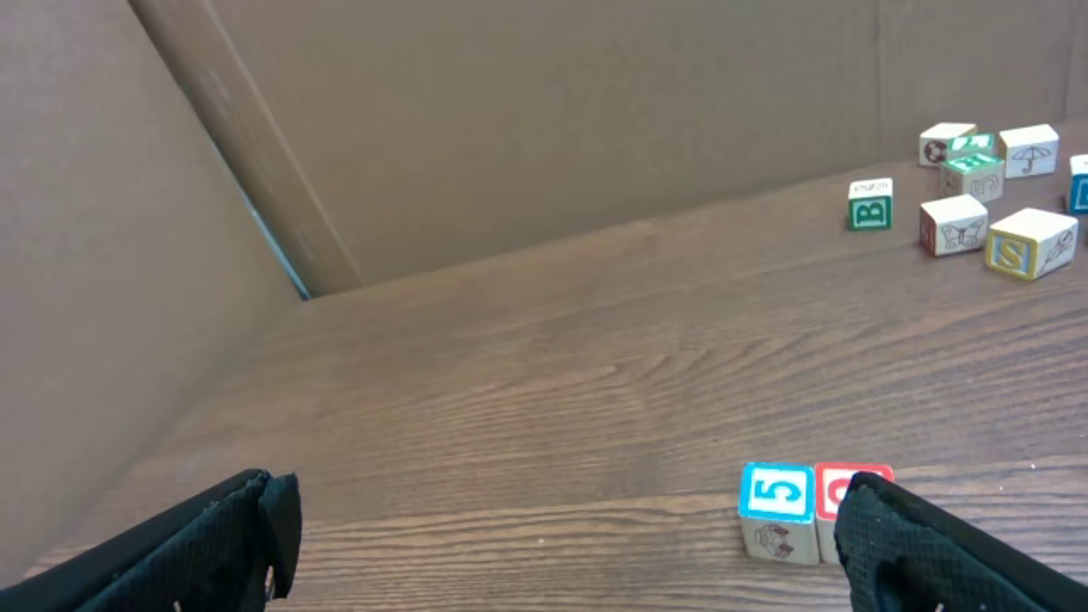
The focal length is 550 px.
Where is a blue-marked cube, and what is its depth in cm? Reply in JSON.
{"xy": [776, 502], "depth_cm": 23.7}
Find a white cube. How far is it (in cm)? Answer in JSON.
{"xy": [1025, 143], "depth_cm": 42.1}
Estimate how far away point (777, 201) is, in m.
0.546
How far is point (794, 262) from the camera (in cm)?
44.2
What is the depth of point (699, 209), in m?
0.587
